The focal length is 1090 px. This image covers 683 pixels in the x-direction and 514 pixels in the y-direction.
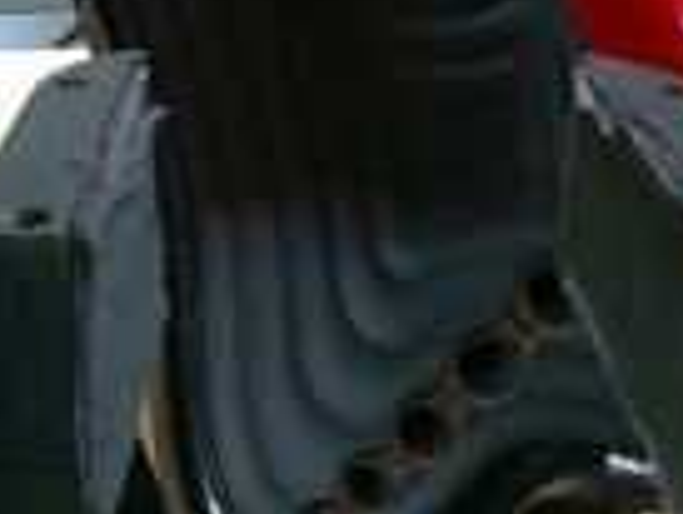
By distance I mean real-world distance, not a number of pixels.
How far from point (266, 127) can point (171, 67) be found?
0.130ft

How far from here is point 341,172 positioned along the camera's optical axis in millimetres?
384

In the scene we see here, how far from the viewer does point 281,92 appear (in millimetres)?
372

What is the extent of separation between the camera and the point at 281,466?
0.345 meters

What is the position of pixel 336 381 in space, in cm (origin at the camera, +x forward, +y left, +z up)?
(36.8, 0.2, -4.1)

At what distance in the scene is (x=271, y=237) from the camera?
36.1 centimetres

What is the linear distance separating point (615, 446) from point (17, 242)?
371 millimetres

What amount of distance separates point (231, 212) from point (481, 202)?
118mm

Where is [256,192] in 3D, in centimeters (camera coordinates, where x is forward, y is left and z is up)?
(36.0, 2.8, 2.2)

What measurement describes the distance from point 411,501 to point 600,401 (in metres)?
0.095

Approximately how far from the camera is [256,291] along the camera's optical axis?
1.162ft

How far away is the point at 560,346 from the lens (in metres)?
0.428

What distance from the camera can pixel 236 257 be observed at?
35.0 centimetres

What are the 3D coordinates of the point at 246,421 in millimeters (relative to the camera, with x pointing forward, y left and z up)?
(342, 30, -51)

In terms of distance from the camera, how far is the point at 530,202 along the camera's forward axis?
0.444 meters

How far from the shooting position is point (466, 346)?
24.1 cm

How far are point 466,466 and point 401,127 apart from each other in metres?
0.125
